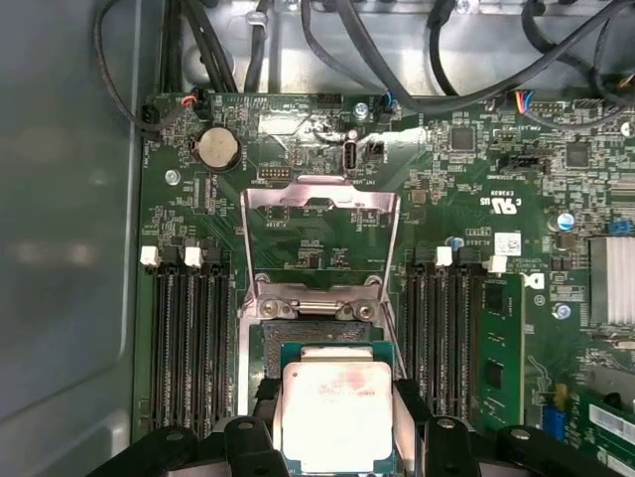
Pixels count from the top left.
Q1. depth of the cpu cover at pixel (319, 199)
Report lengths in inches. Just the number.
A1. 7.7

Q2. depth of the spot at pixel (116, 323)
Report lengths in inches. Just the number.
A2. 7.2

Q3. depth of the spot at pixel (448, 348)
Report lengths in inches. Just the number.
A3. 7.5

Q4. depth of the green circuit board at pixel (437, 199)
Report lengths in inches. Just the number.
A4. 7.7

Q5. depth of the small white barcode label at pixel (508, 241)
Report lengths in inches. Just the number.
A5. 7.7

Q6. depth of the spot at pixel (219, 128)
Report lengths in inches. Just the number.
A6. 7.6

